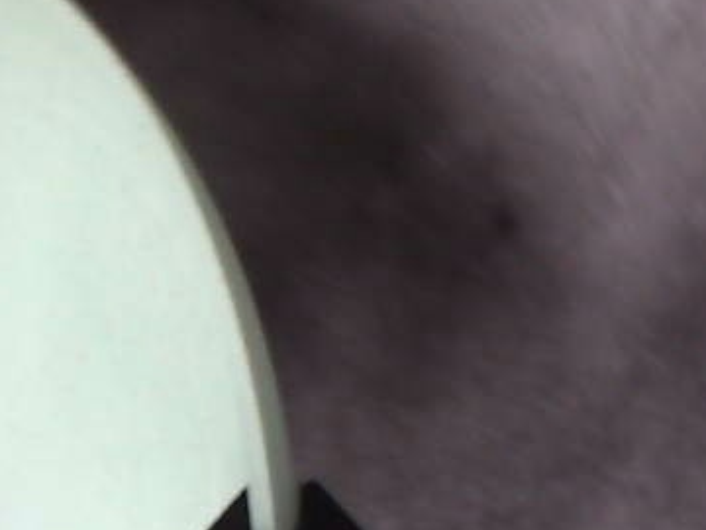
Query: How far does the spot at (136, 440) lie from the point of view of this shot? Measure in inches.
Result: 5.5 in from the camera.
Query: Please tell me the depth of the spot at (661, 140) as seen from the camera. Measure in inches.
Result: I'd estimate 6.4 in.
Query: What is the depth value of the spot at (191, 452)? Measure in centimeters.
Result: Maybe 13.5 cm.
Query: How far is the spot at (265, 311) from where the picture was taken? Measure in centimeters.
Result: About 17.6 cm.
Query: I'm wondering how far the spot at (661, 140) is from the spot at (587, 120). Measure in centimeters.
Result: Roughly 1.3 cm in a straight line.
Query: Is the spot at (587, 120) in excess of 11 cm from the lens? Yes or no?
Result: Yes
